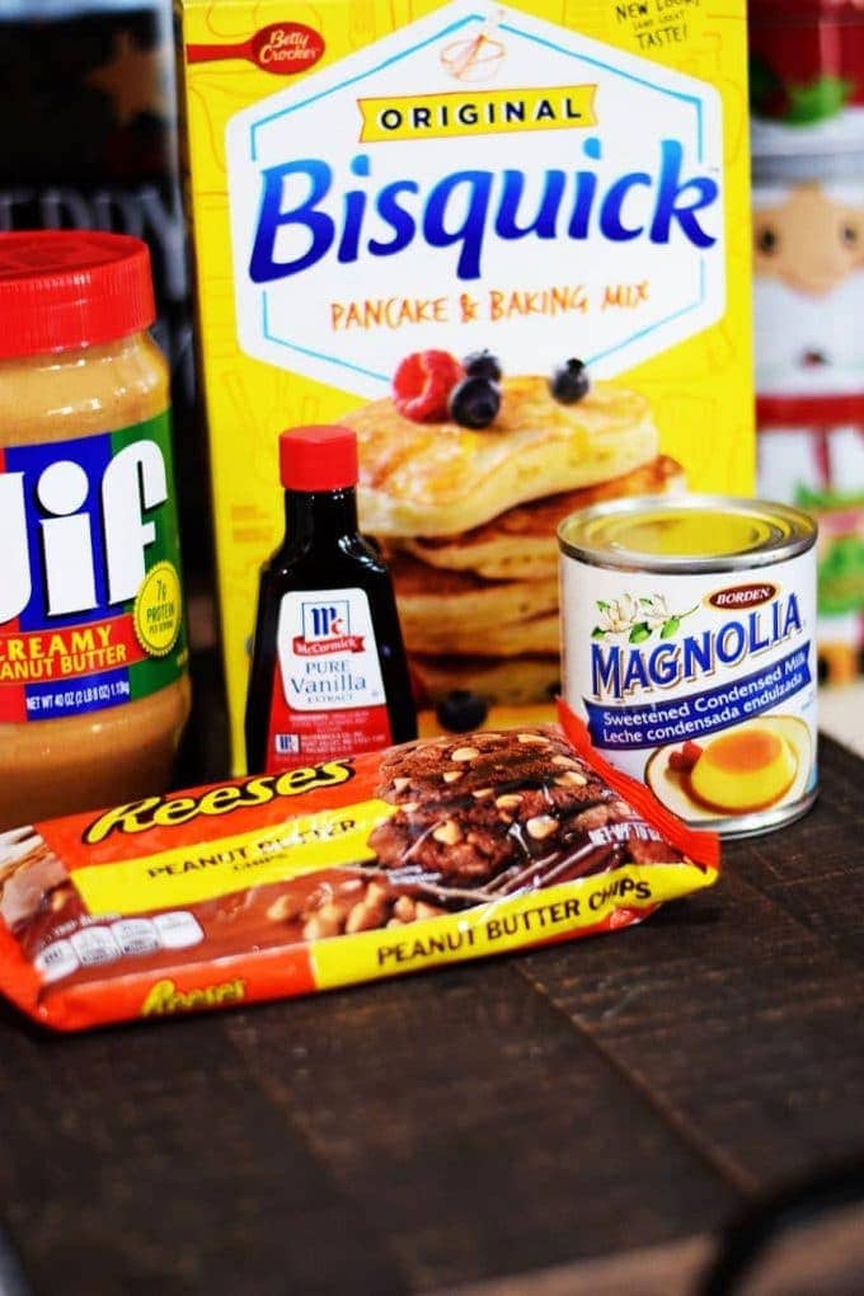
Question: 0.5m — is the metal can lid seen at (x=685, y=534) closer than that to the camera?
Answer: No.

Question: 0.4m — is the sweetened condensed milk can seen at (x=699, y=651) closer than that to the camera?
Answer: No.

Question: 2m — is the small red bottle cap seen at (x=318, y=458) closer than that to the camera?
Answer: Yes.

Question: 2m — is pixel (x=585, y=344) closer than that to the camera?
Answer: Yes.

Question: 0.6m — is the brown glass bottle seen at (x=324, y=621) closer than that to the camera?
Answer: No.

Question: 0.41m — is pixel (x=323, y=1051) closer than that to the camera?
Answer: No.

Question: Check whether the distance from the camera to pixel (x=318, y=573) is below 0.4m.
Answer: No.

